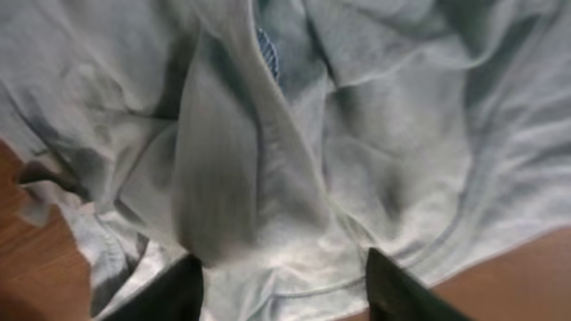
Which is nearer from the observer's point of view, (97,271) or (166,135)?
(166,135)

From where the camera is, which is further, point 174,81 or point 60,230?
point 60,230

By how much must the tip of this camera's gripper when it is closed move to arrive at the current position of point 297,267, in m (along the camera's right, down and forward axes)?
(0.006, 0.015, 0.036)

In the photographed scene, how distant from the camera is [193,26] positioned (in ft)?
0.299

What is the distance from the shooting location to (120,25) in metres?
0.096

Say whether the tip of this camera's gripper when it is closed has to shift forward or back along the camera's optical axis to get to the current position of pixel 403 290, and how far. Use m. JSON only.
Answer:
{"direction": "back", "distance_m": 0.030}

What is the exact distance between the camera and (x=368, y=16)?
0.087 meters

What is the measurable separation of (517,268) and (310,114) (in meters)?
0.128

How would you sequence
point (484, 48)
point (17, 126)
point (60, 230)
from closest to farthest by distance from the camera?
point (484, 48), point (17, 126), point (60, 230)

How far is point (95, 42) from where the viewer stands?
0.099m

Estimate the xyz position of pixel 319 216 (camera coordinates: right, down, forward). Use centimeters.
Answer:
(1.2, 2.0, 10.4)

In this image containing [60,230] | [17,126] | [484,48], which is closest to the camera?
[484,48]

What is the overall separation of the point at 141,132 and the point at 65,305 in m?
0.148

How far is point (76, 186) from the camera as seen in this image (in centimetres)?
12.3

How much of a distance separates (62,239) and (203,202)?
0.106 meters

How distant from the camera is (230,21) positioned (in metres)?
0.087

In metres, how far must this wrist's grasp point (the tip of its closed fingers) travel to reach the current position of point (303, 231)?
0.014

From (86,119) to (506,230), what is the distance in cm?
18.3

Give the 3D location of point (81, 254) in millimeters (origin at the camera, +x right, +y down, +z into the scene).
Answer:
(-110, 50, 153)

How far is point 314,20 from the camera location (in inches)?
3.41

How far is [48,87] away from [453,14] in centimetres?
14.6

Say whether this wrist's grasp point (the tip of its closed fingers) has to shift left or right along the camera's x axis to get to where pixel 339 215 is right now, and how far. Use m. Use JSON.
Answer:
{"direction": "right", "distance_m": 0.021}

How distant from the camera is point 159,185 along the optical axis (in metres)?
0.103

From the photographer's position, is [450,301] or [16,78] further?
[450,301]

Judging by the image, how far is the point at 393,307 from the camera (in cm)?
7.1

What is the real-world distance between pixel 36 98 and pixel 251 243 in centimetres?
10.2

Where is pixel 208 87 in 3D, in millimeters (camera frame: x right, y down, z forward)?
(-25, -23, 91)
